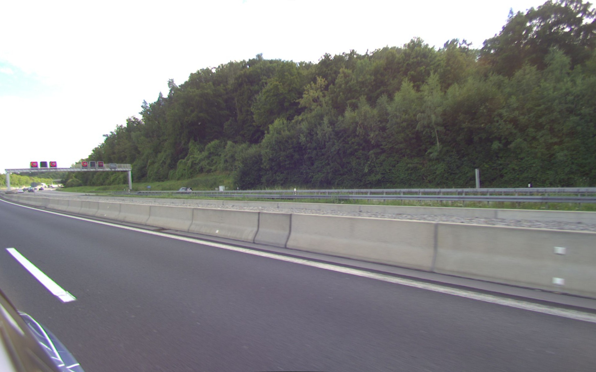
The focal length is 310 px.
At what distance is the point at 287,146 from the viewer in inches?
1989

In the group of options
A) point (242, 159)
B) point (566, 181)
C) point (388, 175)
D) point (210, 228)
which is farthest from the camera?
point (242, 159)

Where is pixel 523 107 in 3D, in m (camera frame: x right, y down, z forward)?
(23.55, -7.67, 31.63)

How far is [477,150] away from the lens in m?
34.1

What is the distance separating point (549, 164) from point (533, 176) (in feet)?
5.70

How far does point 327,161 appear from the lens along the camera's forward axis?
47.4m

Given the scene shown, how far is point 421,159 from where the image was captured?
39009 millimetres

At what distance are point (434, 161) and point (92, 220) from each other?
116ft

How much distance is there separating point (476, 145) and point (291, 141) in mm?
26488

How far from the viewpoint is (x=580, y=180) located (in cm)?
2844

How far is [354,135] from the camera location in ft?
142

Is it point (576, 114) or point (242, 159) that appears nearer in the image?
point (576, 114)

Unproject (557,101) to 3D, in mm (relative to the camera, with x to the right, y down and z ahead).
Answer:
(25141, -7706, 29434)

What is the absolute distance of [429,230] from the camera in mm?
5585

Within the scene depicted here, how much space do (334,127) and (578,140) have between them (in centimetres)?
2989

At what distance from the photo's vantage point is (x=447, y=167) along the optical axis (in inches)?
1418

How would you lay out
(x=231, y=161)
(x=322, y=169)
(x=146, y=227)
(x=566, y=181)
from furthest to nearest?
1. (x=231, y=161)
2. (x=322, y=169)
3. (x=566, y=181)
4. (x=146, y=227)

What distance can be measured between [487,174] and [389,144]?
1171 cm

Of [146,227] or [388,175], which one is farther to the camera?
[388,175]

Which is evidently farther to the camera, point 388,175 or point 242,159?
point 242,159

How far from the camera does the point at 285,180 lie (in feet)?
177

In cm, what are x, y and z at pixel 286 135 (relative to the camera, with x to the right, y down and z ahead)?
(-118, -782, 5086)

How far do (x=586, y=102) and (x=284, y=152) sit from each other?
37495 mm
